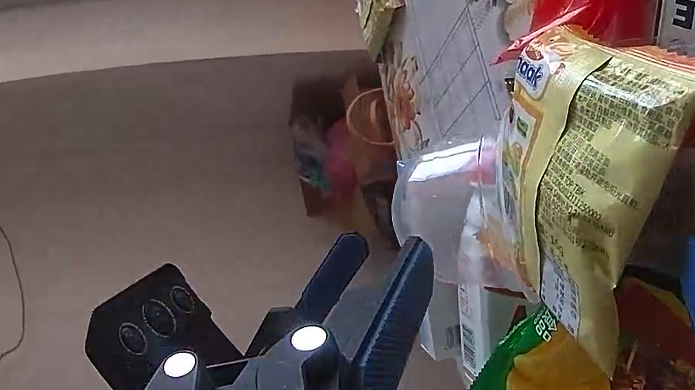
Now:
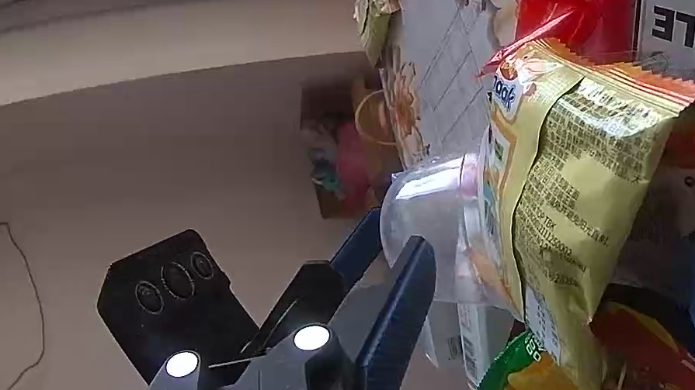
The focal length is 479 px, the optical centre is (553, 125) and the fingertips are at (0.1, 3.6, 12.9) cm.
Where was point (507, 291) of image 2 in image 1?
[522, 268]
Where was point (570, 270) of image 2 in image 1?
[597, 237]
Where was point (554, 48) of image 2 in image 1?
[578, 33]
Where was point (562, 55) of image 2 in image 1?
[587, 39]
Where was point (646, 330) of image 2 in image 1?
[661, 304]
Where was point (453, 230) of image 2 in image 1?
[460, 217]
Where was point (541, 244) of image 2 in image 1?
[569, 211]
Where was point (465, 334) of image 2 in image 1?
[465, 323]
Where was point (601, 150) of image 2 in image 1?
[632, 120]
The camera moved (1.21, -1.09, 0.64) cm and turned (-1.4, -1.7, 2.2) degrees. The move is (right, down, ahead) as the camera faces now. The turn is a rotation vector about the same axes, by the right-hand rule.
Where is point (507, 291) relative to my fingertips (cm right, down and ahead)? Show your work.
Same point in image 1: (522, 268)
Lens distortion: small
With the camera's turn undone = (522, 268) rotated by (1.4, 1.7, -2.2) degrees = (542, 256)
Disparity in x = 542 - 507 = 35 px
Pixels from centre = 542 - 553 = -11 px
Depth = (focal length · move right - pixels from centre · move ahead) / disparity = (479 · 1.21 - (-11) · 0.64) / 35 = (579.59 - (-7.04)) / 35 = 586.63 / 35 = 16.8 cm
Right of the camera ≈ -1.7 cm
Down from the camera ≈ 6.1 cm
Offset = (right, down, depth) - fingertips = (-1.7, 6.1, 16.8) - (0.1, 3.6, 12.9) = (-1.8, 2.5, 3.9) cm
Between the fingers? no
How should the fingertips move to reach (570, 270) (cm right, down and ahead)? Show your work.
Same point in image 1: (597, 237)
Lens distortion: small
With the camera's turn undone = (597, 237) rotated by (1.4, 1.7, -2.2) degrees = (615, 223)
Disparity in y = 223 - 270 = -47 px
Pixels from centre = 223 - 125 = 98 px
Depth = (focal length · move down - pixels from centre · move ahead) / disparity = (479 · (-1.09) - 98 · 0.64) / (-47) = (-522.11 - 62.72) / (-47) = -584.83 / (-47) = 12.4 cm
Right of the camera ≈ 0.5 cm
Down from the camera ≈ 3.9 cm
Offset = (right, down, depth) - fingertips = (0.5, 3.9, 12.4) - (0.1, 3.6, 12.9) = (0.4, 0.3, -0.5) cm
Between the fingers? yes
